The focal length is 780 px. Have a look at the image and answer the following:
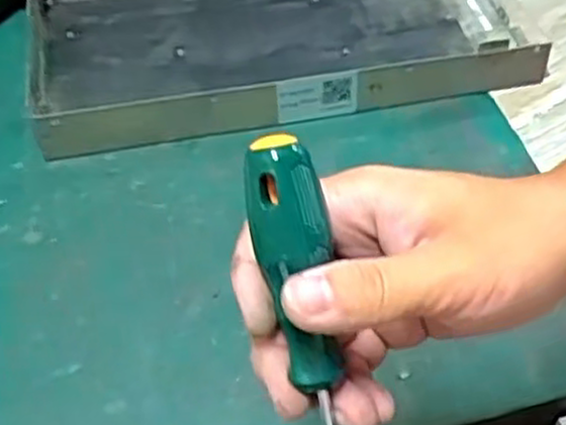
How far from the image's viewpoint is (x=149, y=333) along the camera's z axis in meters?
0.488

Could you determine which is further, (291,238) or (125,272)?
(125,272)

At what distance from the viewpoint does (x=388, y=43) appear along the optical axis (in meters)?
0.665

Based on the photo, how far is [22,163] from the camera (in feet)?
1.942

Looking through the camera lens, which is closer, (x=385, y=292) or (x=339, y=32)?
(x=385, y=292)

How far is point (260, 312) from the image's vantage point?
275 mm

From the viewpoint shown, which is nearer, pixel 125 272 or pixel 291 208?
pixel 291 208

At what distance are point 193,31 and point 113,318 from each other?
28.6 centimetres

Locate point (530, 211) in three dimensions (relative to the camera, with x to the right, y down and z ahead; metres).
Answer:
(0.090, 0.000, 0.275)

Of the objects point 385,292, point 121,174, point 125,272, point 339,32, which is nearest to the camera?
point 385,292

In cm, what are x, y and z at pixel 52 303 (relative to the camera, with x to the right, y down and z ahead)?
(-14.0, 5.6, 50.8)

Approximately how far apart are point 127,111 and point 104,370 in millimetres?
192

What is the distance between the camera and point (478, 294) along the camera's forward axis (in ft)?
0.850

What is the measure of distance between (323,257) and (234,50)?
1.411 ft

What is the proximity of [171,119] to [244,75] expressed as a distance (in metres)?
0.090

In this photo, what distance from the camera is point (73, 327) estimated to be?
494 millimetres

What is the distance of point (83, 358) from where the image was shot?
47.8 centimetres

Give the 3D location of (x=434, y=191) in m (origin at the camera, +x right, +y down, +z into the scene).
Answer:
(0.054, -0.008, 0.275)

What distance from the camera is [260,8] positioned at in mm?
704

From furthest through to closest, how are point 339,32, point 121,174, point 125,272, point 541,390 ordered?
point 339,32
point 121,174
point 125,272
point 541,390

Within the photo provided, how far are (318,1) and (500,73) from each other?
19.1 centimetres

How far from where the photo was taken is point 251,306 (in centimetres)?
27.6

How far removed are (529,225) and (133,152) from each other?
378 mm
